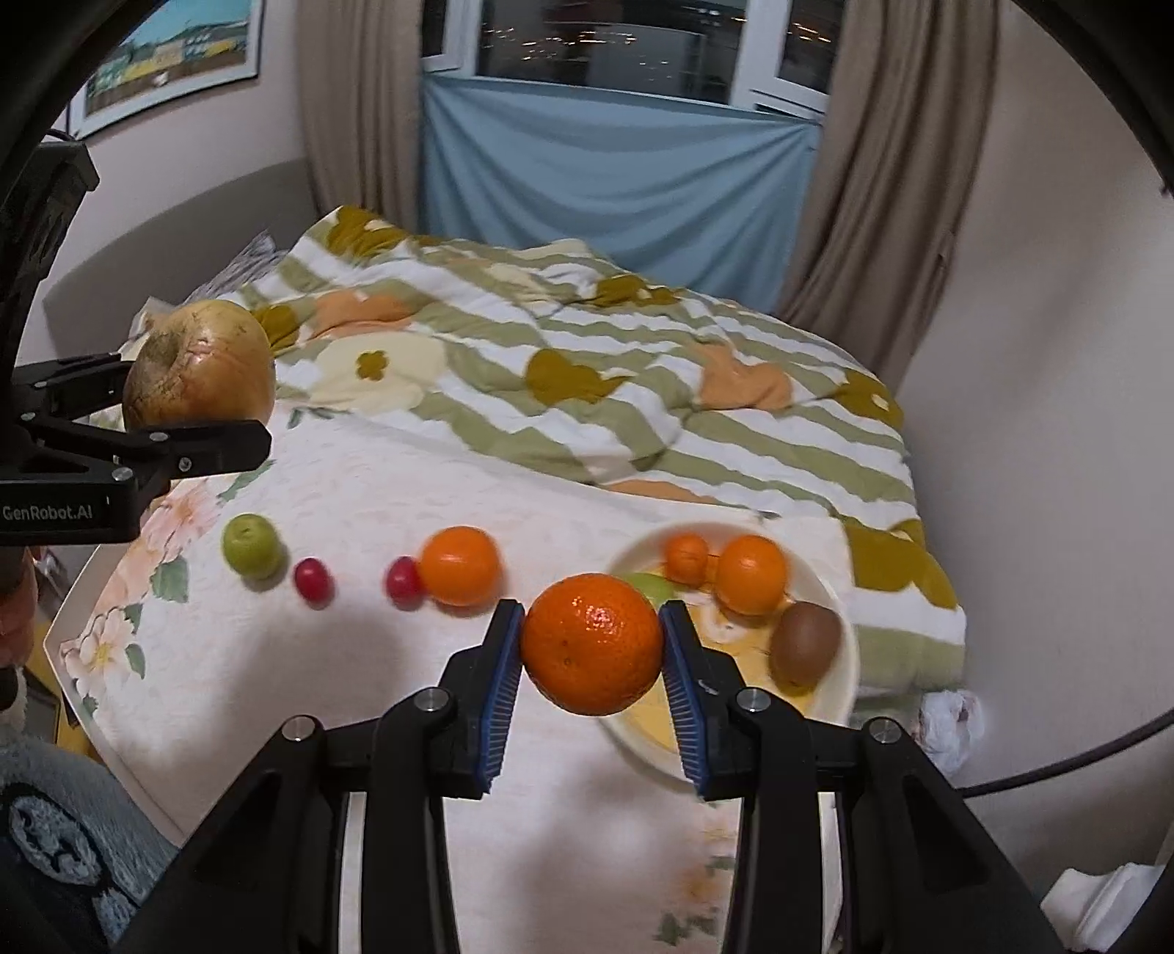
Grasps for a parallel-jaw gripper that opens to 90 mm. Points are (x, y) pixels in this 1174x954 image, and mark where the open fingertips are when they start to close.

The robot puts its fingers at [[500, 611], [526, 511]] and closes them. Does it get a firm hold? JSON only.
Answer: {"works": false, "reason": "slips"}

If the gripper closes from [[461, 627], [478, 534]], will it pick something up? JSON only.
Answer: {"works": true}

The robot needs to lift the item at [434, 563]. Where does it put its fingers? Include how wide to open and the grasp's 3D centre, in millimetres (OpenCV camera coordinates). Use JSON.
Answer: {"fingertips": [[412, 551], [477, 619]], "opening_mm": 77, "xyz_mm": [-102, 58, 305]}

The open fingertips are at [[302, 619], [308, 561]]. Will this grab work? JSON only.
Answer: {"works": true}

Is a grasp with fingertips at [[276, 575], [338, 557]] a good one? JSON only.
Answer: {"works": false, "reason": "slips"}

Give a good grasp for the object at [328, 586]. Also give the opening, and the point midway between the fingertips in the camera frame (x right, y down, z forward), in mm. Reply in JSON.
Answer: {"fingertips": [[292, 607], [341, 567]], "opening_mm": 52, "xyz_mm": [-205, 65, 293]}

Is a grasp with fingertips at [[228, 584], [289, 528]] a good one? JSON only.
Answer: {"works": true}

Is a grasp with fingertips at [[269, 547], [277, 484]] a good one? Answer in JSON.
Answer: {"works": false, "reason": "finger_hits_object"}

